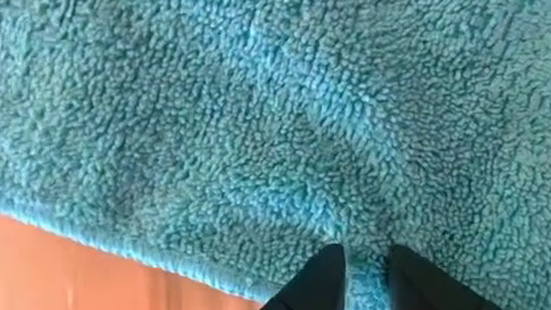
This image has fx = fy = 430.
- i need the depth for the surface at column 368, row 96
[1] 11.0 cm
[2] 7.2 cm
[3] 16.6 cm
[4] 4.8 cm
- [1]
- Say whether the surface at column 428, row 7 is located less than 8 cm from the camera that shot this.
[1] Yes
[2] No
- [2]
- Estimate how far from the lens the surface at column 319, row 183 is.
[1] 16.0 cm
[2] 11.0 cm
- [2]
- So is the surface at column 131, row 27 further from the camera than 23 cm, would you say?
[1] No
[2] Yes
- [1]
